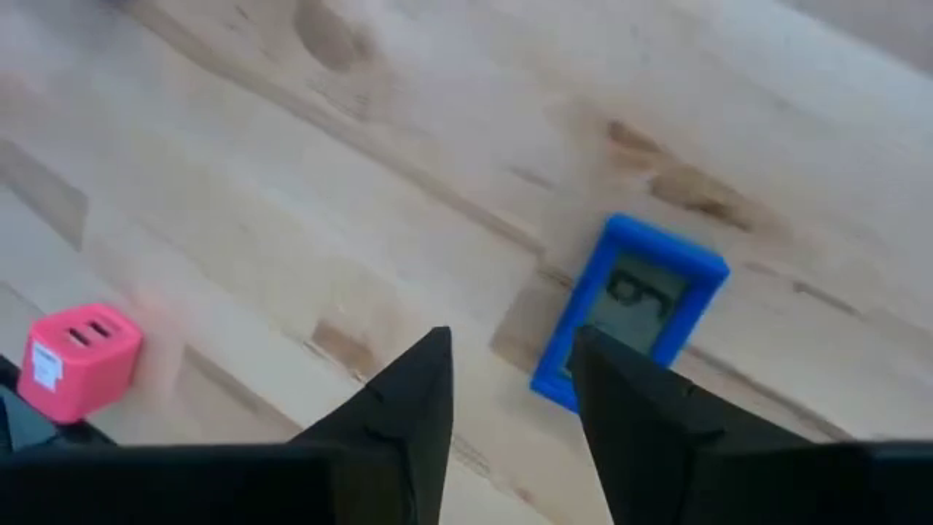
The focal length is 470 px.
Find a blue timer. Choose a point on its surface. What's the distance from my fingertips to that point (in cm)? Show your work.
Where the fingertips would meet: pixel (522, 341), depth ≈ 10.9 cm
Blue timer: pixel (631, 309), depth ≈ 15.1 cm
Forward = object depth − fingertip depth = 15.1 − 10.9 = 4.2 cm
Right of the fingertips ≈ 3.9 cm
Down from the fingertips ≈ -0.3 cm
Straight-line distance = √(forward² + right² + down²) = √(4.2² + 3.9² + (-0.3)²) = 5.7 cm
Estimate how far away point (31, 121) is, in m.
0.21
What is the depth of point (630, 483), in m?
0.08
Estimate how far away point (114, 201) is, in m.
0.21
